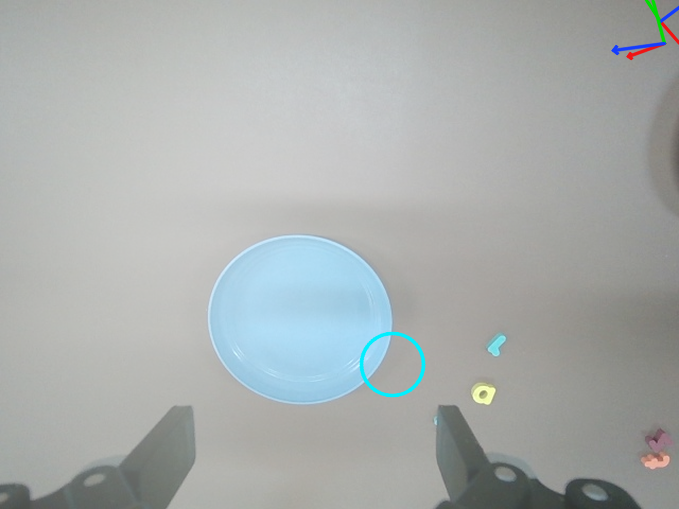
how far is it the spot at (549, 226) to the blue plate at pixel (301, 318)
0.288 m.
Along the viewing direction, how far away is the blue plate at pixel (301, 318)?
0.465 m.
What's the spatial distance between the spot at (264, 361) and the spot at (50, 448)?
0.306 m.
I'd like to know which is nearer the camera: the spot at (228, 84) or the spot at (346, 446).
The spot at (228, 84).
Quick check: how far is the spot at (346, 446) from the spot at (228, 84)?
0.440 m.
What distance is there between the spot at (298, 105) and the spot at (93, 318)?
0.332 m.
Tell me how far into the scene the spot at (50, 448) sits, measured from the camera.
0.514 m.
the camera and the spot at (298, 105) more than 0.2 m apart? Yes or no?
Yes.
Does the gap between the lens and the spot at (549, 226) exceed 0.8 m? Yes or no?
No.
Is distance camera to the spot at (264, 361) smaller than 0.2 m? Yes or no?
No.
